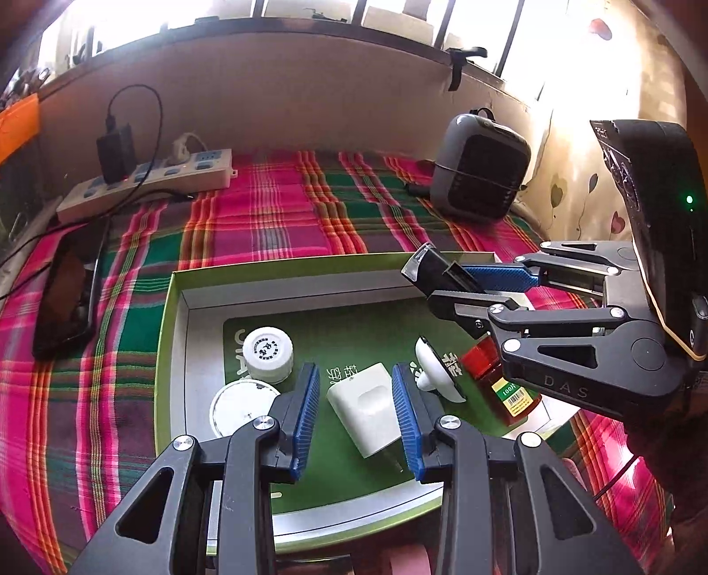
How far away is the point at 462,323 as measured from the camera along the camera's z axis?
0.466 ft

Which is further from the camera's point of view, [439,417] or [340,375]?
[340,375]

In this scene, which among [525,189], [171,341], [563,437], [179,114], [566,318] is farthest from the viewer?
[525,189]

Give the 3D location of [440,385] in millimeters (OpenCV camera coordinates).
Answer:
(45, 44, 132)

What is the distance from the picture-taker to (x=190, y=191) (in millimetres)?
252

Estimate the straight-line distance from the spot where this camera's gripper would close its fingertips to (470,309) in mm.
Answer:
70

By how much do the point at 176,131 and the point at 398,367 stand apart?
0.421 m

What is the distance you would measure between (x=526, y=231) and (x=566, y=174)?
0.223m

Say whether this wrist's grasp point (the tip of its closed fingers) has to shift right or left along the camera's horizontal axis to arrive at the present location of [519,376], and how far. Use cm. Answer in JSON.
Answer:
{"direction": "right", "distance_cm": 6.7}

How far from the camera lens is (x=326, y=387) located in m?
0.148

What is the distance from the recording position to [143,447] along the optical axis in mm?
99

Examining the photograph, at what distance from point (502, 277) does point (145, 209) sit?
13.35 inches

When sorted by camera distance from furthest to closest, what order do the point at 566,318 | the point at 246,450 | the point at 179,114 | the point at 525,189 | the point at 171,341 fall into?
the point at 525,189 → the point at 179,114 → the point at 171,341 → the point at 566,318 → the point at 246,450

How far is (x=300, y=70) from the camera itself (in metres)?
0.275

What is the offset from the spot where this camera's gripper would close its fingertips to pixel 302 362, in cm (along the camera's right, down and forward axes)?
(-2.9, 0.2, 2.4)

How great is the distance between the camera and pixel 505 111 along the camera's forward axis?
0.377 metres

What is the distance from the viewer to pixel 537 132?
0.378m

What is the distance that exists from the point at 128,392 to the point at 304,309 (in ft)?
0.427

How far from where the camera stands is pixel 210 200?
24.7 cm

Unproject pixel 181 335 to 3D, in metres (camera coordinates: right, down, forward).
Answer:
(-0.103, 0.021, 0.139)

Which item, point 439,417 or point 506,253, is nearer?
point 439,417

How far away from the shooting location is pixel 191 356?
140 millimetres

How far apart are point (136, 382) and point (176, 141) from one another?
0.290 meters

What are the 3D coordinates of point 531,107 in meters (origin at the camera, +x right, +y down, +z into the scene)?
(0.374, -0.405, 0.372)

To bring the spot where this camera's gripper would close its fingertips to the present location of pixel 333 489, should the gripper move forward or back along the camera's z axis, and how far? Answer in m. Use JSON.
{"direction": "back", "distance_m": 0.019}

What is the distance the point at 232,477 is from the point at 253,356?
82 millimetres
